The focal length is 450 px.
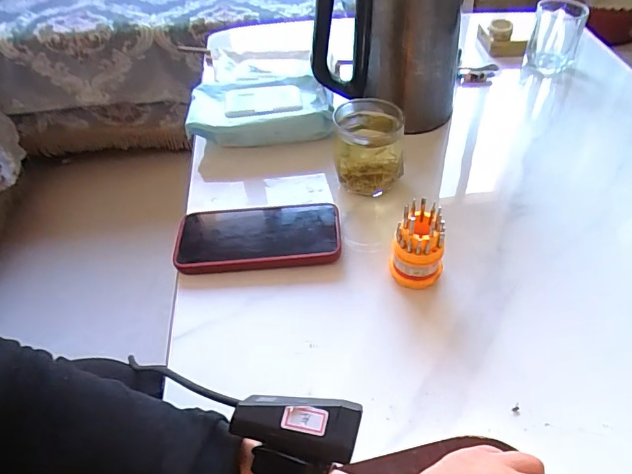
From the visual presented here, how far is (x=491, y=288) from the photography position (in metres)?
0.412

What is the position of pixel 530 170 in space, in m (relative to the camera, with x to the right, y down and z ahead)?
(0.266, -0.083, 0.528)

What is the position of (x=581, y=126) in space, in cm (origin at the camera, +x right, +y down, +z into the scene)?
(35.4, -14.7, 56.4)

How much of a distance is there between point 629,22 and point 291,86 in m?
2.005

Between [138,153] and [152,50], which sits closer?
[152,50]

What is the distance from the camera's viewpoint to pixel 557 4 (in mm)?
727

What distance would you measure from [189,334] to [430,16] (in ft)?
1.412

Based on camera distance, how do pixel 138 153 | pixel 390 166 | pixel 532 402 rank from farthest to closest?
pixel 138 153 → pixel 390 166 → pixel 532 402

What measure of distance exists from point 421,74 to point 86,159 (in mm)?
1103

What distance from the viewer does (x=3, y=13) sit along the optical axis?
4.191 feet

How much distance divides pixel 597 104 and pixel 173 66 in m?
0.950

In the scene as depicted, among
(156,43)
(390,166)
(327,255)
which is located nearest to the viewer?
(327,255)

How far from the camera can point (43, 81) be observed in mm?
1179

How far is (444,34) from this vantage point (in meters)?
0.528

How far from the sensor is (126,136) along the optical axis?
1.330 m

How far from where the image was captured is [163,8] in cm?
122.9

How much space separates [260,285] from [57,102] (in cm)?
101.9

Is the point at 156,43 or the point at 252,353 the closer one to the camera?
the point at 252,353

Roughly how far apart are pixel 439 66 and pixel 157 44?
0.807 meters

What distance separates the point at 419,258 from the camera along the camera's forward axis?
0.391m

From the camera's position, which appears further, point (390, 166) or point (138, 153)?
point (138, 153)

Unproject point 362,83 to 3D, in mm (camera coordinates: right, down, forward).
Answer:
(65, -201, 605)

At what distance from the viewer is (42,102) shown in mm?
1204
